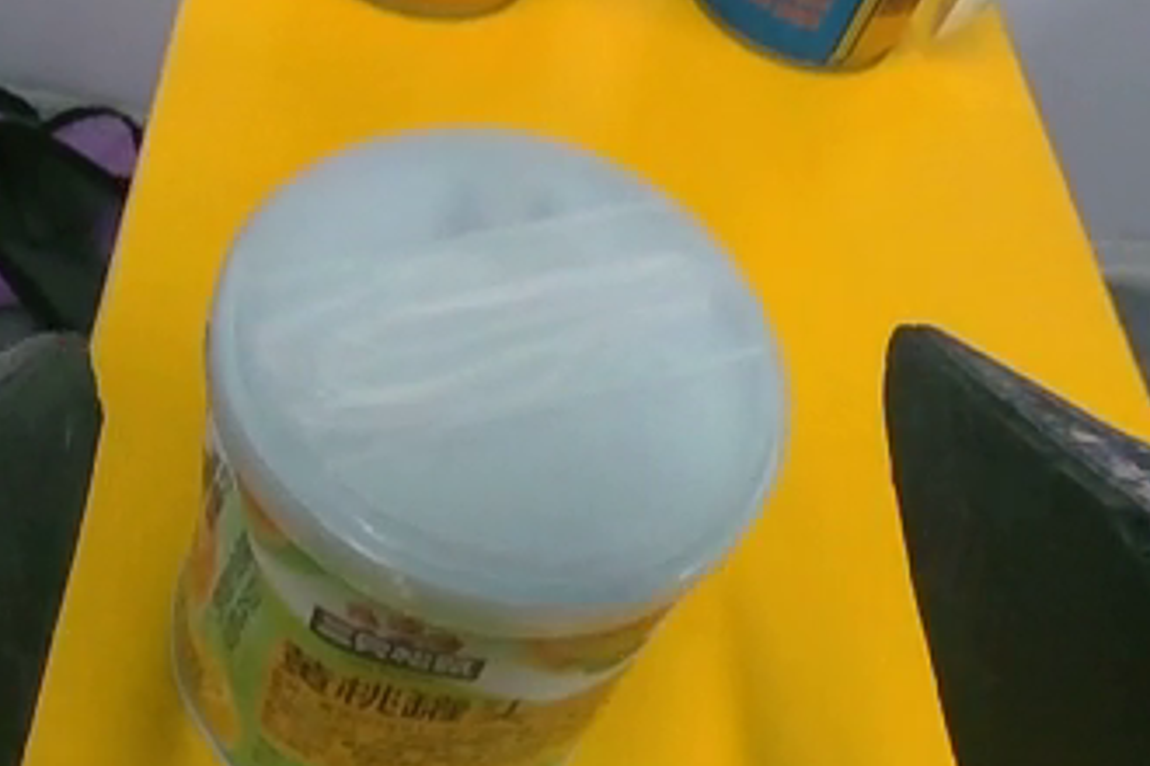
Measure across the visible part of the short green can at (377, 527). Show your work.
True span ≈ 10.6 cm
Edge pixels: (210, 738), (650, 185)
Apparent span = sqrt((650 - 210)^2 + (738 - 185)^2) = 707 px
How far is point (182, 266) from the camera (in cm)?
27.4
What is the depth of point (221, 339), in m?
0.162
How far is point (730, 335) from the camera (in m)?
0.180
